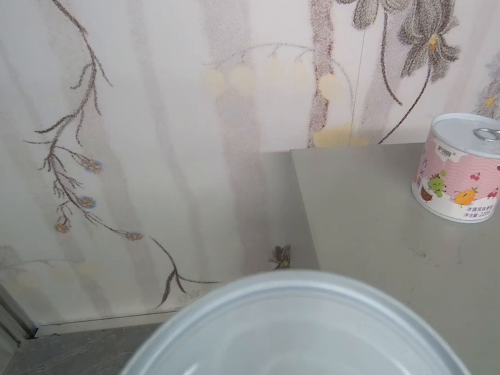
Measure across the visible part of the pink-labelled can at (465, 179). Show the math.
True span ≈ 9.2 cm
Opposite edges: (452, 220), (485, 117)
Span in the image = √((485 - 452)² + (220 - 117)²) = 108 px
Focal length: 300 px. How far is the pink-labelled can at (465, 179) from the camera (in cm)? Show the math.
Depth = focal length × true span / span in the image = 300 × 9.2 / 108 = 25.6 cm
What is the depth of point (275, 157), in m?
0.465
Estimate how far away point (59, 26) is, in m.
0.327
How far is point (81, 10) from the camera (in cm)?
32.3
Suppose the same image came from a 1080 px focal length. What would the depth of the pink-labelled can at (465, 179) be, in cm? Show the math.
Depth = focal length × true span / span in the image = 1080 × 9.2 / 108 = 92.0 cm
